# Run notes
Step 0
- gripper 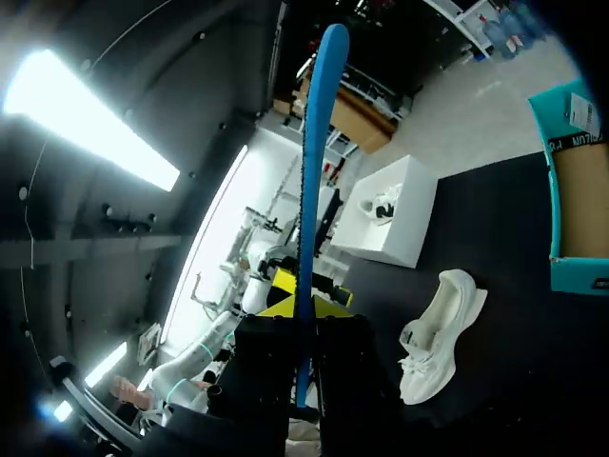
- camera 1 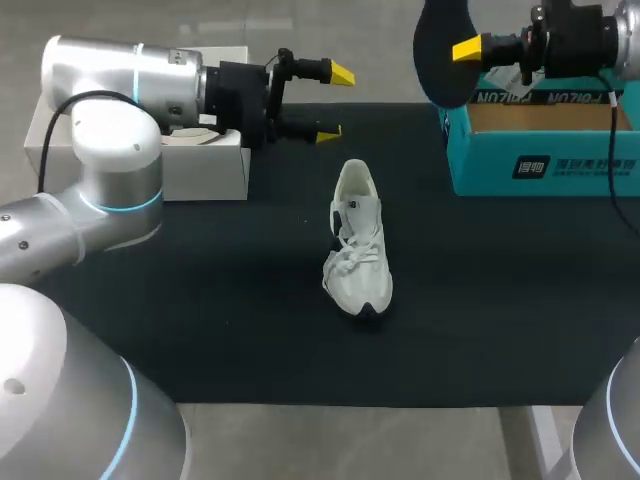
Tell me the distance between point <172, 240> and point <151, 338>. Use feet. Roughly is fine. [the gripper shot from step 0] about 9 feet
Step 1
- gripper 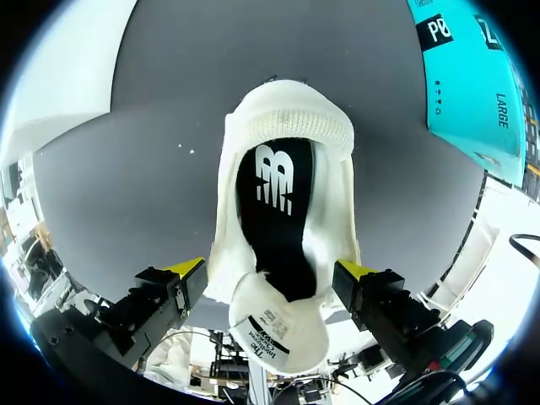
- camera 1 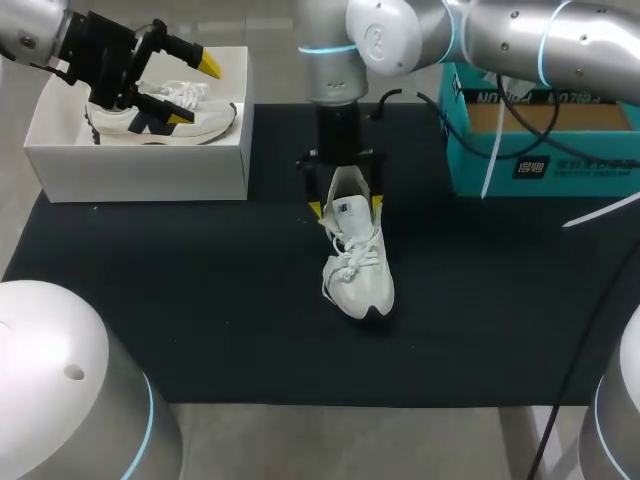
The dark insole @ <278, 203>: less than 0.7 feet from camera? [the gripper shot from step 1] yes
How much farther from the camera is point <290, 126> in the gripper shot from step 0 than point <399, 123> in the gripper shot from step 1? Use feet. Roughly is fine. 16 feet
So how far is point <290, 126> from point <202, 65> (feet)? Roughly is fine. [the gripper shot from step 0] about 10 feet
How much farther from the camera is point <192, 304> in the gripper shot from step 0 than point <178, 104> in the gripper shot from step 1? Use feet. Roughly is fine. 14 feet
